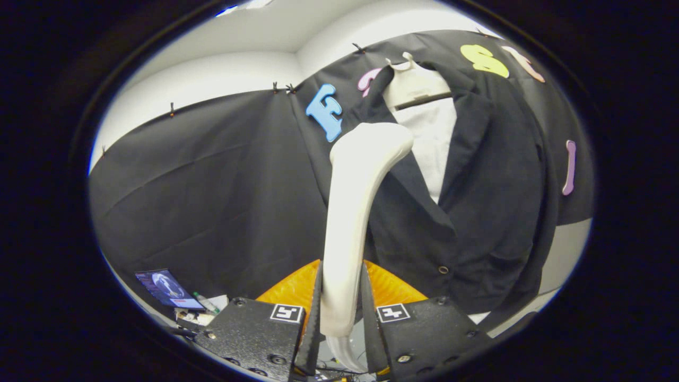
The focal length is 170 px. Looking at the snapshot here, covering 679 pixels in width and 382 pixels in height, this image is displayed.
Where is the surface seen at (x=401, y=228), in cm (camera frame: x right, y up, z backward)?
(11.0, -7.7, -31.0)

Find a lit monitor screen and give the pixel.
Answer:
(167,286)

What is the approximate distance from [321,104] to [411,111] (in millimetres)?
773

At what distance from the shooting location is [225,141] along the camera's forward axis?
66.6 cm

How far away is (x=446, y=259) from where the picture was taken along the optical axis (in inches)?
10.16

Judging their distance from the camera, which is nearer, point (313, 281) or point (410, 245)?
point (313, 281)

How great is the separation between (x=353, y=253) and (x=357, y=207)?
40 mm

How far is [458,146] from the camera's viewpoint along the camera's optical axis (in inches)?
8.16

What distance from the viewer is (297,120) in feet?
3.192

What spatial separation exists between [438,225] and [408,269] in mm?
141

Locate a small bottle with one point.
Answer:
(207,302)

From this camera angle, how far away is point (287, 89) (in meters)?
0.920

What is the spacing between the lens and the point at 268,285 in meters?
0.851

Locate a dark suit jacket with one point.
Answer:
(493, 201)

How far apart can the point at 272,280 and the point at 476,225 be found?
108.7 centimetres

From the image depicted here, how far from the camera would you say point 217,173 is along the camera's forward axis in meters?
0.656

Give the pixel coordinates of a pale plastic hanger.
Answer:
(417, 79)

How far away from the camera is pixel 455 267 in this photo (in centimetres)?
24.6

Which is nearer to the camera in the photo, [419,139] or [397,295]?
[397,295]

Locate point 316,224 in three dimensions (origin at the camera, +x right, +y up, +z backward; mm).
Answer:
(-172, -213, -1029)
